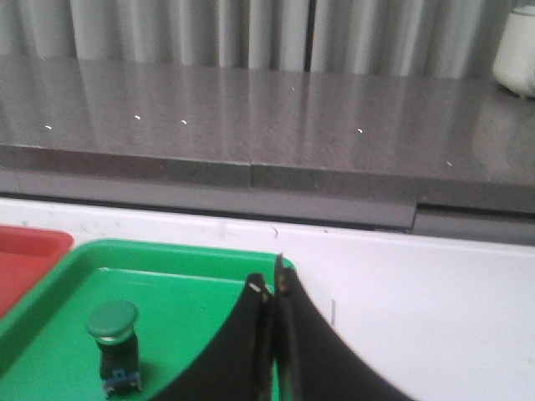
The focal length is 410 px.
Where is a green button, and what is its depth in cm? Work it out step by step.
Pixel: (110, 323)
Edge pixels: (90, 315), (133, 327)
Size in the image = √((133 − 90)² + (327 − 315)²) = 45 px
Physical size ≈ 3.5 cm
Depth = focal length × physical size ÷ size in the image = 410 × 3.5 ÷ 45 = 31.9 cm
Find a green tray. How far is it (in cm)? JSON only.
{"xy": [185, 288], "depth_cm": 46.3}
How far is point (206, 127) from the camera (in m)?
0.681
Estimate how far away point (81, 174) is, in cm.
60.0
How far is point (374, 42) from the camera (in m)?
1.092
